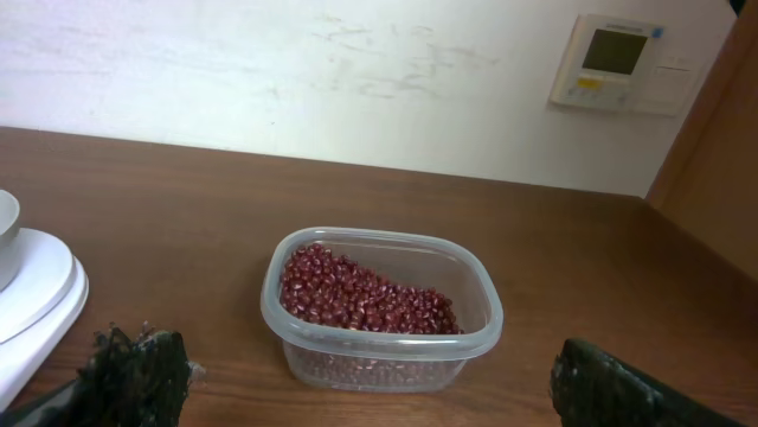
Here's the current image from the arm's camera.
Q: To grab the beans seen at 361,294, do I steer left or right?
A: Left.
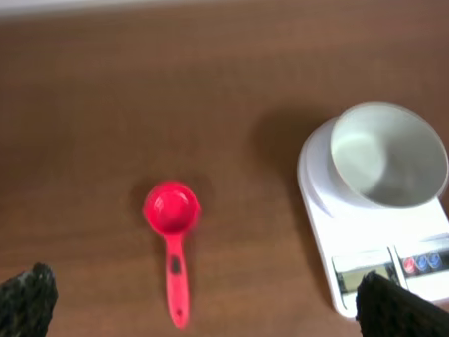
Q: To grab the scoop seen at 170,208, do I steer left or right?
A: Left.
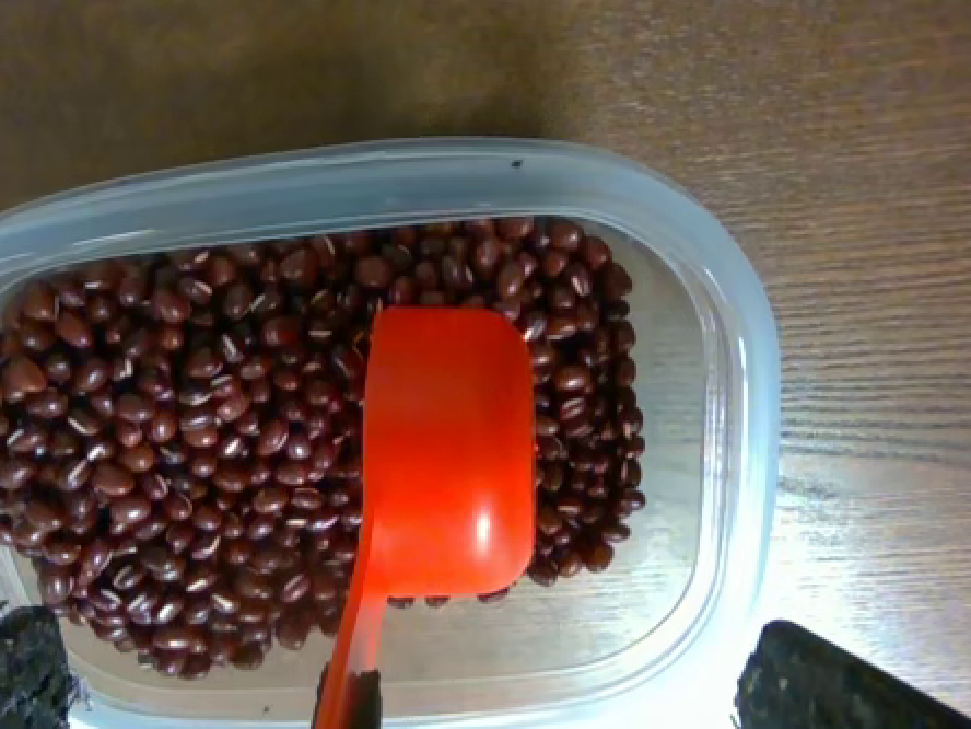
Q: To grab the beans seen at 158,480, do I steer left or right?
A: Left.
